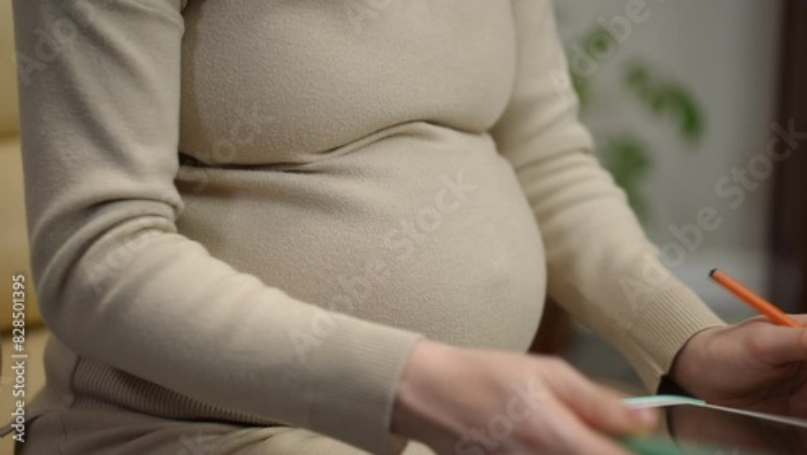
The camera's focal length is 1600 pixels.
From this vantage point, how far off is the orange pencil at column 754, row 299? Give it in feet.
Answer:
3.9 feet
